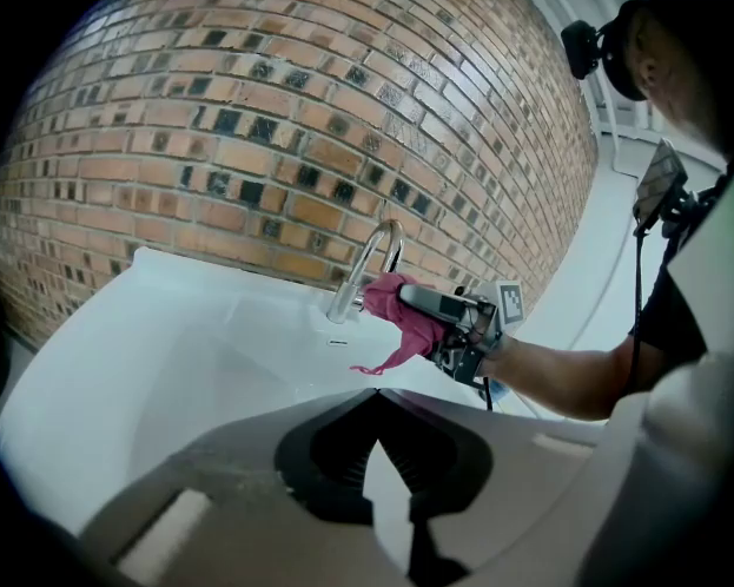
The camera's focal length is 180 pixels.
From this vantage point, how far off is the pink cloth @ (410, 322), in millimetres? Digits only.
210
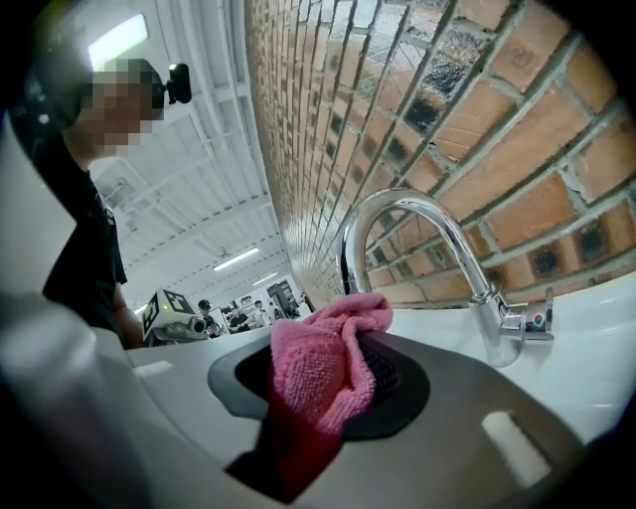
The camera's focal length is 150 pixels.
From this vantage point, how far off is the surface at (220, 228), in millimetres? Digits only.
2716
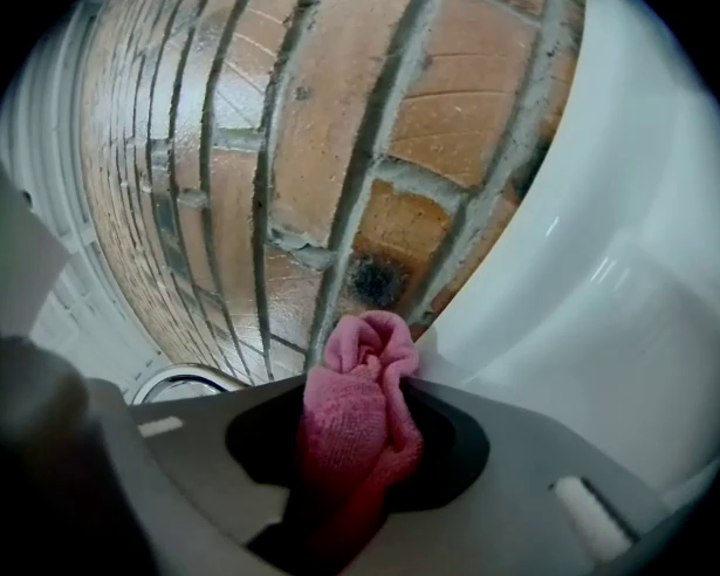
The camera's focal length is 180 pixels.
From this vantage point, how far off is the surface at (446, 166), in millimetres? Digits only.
68
